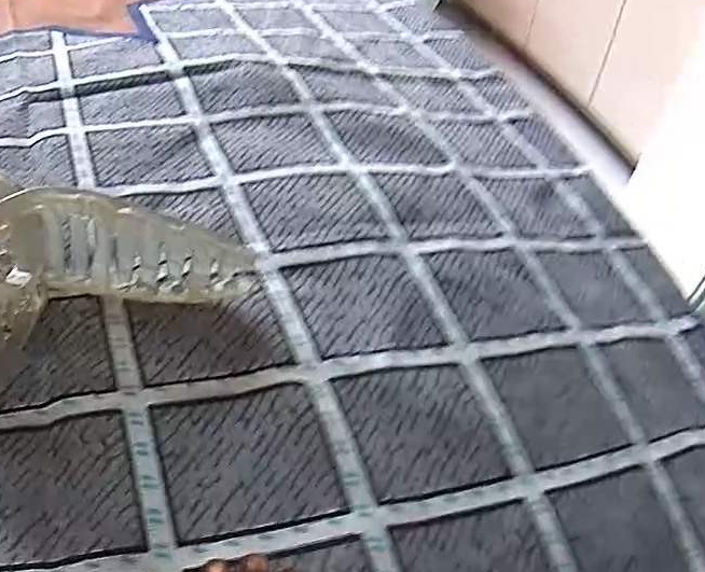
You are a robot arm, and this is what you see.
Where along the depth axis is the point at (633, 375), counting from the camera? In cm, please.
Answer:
I'd say 18.5 centimetres.
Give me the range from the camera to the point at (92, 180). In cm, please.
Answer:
It's about 19.4 centimetres away.
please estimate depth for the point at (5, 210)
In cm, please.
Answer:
Roughly 13.8 centimetres.
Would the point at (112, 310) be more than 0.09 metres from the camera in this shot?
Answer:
Yes
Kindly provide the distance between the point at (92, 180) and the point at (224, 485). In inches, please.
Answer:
About 4.4 inches apart.
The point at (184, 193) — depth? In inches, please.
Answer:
Approximately 7.8 inches.
